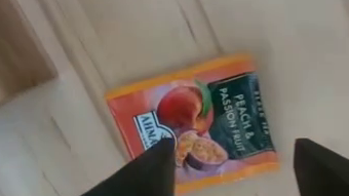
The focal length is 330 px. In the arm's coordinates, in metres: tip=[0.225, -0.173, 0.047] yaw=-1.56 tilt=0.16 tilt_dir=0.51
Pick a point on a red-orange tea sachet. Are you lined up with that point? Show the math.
Red-orange tea sachet: pixel (194, 123)
Spot straight below the gripper: (234, 106)
Error right in the image ~ -0.020 m
Error up in the image ~ -0.010 m
Image right, in the arm's axes = (cos(yaw), sin(yaw)) = (cos(-1.56), sin(-1.56)) = (0.011, -1.000)
Image up, in the arm's axes = (-sin(yaw), cos(yaw)) = (1.000, 0.011)
Move = error right * image right + error up * image up = -0.020 * (0.011, -1.000) + (-0.010) * (1.000, 0.011) = (-0.010, 0.020) m
Goal = tip + move = (0.225, -0.173) + (-0.010, 0.020) = (0.215, -0.153) m
Distance to move = sqrt((-0.010)**2 + 0.020**2) = 0.022 m
Lined up (within 0.02 m)? 0.022 >= 0.02, so no
